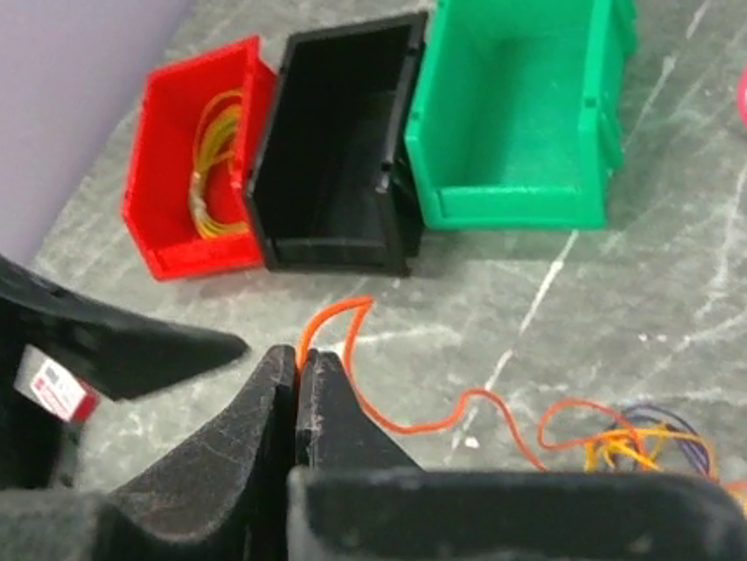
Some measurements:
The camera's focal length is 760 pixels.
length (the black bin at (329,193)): 7.1 inches
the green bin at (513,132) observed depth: 21.3 inches
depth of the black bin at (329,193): 23.9 inches
